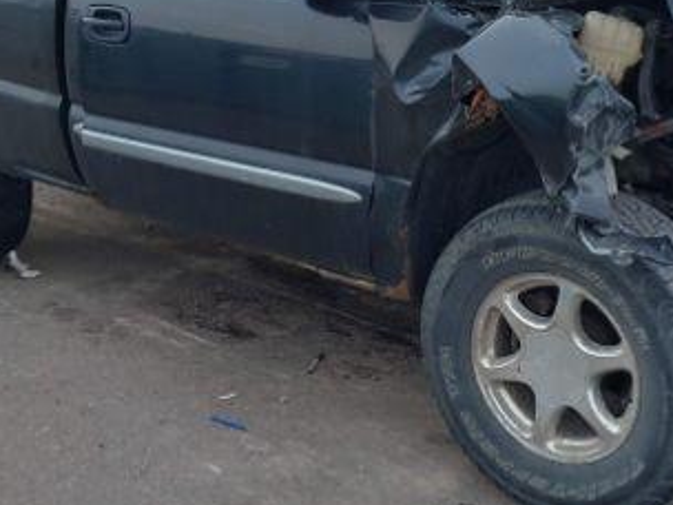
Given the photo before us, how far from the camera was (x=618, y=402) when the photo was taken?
322 cm

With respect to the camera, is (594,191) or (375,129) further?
(375,129)

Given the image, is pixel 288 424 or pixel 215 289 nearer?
pixel 288 424

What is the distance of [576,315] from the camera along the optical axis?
3.03m

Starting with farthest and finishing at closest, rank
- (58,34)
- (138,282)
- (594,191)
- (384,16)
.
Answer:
1. (138,282)
2. (58,34)
3. (384,16)
4. (594,191)

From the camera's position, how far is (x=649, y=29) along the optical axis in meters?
3.06

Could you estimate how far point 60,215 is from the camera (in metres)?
6.05

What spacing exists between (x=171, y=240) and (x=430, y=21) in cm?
266

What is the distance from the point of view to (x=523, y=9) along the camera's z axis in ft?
10.1

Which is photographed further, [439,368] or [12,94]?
[12,94]

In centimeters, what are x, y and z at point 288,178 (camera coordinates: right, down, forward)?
(-14, -23, 365)

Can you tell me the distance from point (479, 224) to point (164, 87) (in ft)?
4.27

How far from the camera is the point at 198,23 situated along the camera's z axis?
12.4 feet

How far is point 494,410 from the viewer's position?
323 centimetres

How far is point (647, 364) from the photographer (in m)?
2.84

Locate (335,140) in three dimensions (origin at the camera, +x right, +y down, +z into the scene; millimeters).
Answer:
(-4, -329, 3510)

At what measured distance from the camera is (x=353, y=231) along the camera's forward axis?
3.54 meters

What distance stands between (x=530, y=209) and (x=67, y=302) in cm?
242

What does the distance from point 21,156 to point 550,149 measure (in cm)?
253

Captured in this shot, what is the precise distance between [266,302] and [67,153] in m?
0.96

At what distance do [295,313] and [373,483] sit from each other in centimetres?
133

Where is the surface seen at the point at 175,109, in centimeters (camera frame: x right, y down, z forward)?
(-52, -47, 395)

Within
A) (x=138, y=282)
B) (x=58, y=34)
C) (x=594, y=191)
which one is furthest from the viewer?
(x=138, y=282)
